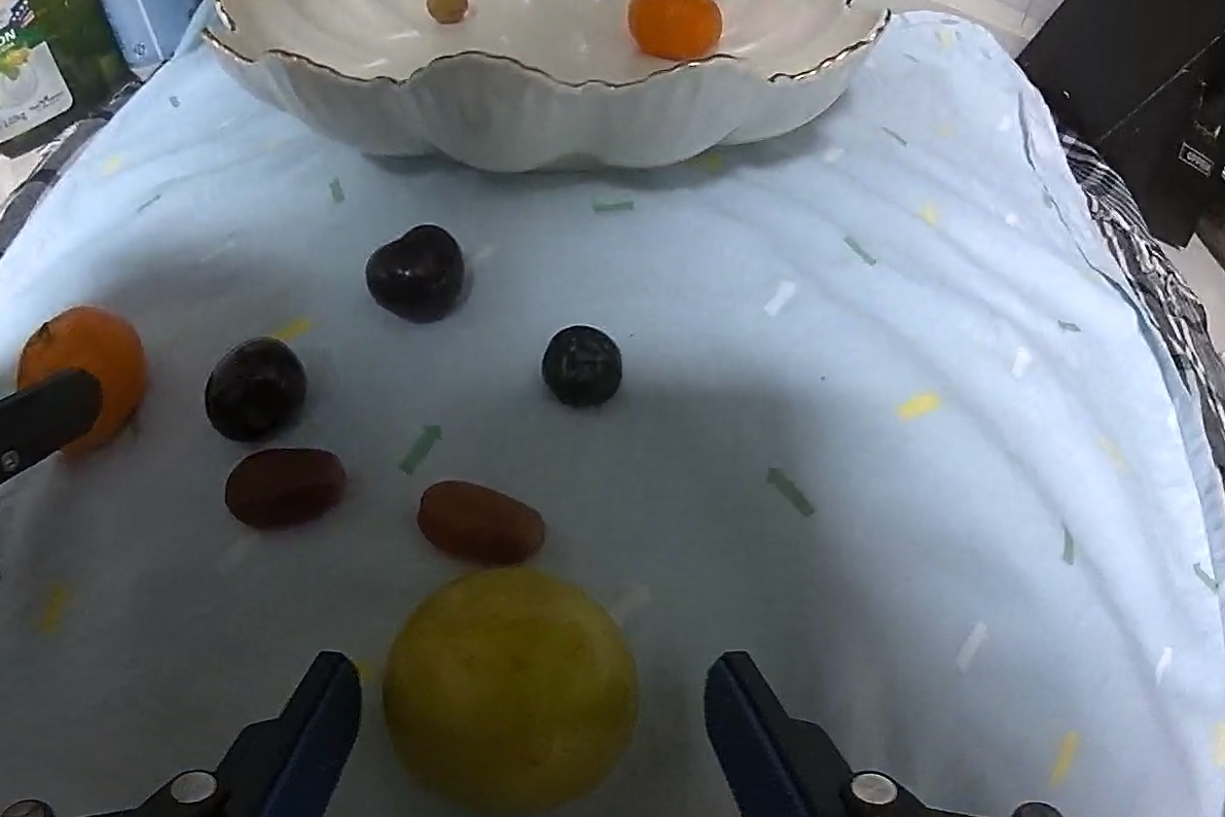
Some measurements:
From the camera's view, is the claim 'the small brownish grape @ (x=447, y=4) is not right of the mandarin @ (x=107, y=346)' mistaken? Yes
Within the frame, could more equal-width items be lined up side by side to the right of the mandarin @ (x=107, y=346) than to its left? Yes
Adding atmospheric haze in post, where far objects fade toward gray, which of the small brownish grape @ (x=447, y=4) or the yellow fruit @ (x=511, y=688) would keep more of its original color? The yellow fruit
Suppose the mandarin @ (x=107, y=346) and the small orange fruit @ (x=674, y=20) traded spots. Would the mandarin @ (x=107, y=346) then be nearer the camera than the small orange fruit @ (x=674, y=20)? No
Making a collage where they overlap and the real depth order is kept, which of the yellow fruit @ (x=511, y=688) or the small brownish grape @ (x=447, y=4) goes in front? The yellow fruit
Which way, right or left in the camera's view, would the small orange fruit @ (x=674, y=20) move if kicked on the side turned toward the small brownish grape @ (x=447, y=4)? Right
